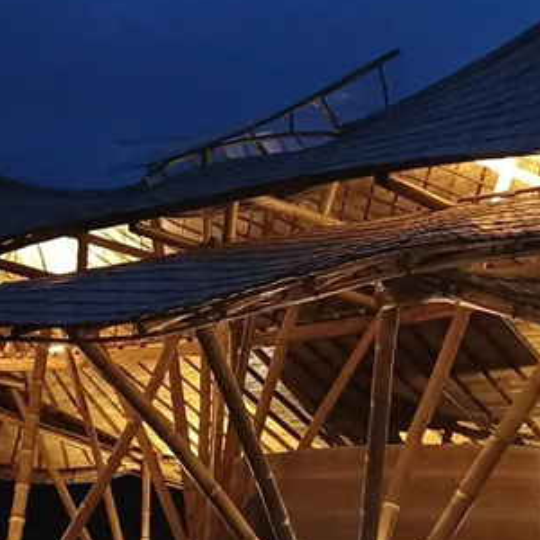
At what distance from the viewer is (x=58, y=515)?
3227 centimetres

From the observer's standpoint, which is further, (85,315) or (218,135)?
(218,135)

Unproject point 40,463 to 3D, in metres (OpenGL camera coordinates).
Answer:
(-4.20, -3.56, -23.37)

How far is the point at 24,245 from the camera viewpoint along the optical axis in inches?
541

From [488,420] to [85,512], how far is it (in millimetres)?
6956

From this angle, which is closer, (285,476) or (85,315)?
(85,315)

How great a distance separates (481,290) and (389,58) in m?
10.00

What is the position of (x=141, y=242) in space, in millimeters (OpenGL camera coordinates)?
(-1665, 361, -16553)

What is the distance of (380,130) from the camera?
1408cm

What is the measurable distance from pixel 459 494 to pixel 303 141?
899 centimetres

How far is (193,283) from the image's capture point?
31.4ft

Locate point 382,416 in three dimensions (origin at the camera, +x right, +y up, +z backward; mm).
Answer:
(817, -1066, -9072)

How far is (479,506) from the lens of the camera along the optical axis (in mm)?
13490

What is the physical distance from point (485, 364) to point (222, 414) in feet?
13.1

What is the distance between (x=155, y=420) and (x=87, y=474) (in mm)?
14734

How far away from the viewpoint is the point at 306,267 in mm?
8963

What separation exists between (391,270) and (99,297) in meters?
2.31

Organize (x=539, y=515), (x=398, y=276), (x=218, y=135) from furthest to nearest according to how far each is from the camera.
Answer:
(x=218, y=135)
(x=539, y=515)
(x=398, y=276)

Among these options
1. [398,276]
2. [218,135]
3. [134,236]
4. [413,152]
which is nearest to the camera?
[398,276]

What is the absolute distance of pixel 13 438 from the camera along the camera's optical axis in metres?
22.7

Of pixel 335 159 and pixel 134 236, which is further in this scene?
pixel 134 236

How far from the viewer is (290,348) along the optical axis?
1856cm

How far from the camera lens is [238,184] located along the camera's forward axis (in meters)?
13.0
